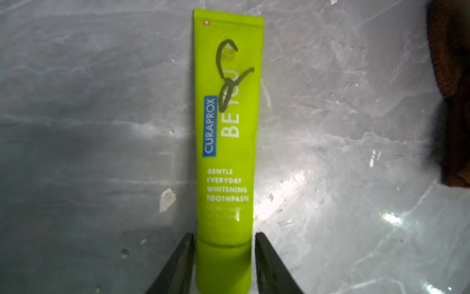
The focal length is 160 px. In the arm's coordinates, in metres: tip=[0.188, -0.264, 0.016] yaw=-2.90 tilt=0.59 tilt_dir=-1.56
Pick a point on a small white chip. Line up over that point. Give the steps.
Small white chip: pixel (167, 198)
Going straight down, the gripper lands at: (228, 240)
Offset right in the image: about -0.036 m
Offset up in the image: about 0.022 m
Image right, in the arm's axes = (cos(yaw), sin(yaw)) = (cos(-2.90), sin(-2.90)) = (-0.971, -0.239)
Image up, in the arm's axes = (-sin(yaw), cos(yaw)) = (0.239, -0.971)
Move = offset right * image right + offset up * image up = -0.036 * (-0.971, -0.239) + 0.022 * (0.239, -0.971) = (0.040, -0.013) m
Target = tip + move = (0.188, -0.264) + (0.040, -0.013) = (0.228, -0.277) m
Distance to move = sqrt(0.040^2 + (-0.013)^2) = 0.042 m
Lined up to begin with (within 0.02 m)? 0.042 >= 0.02, so no
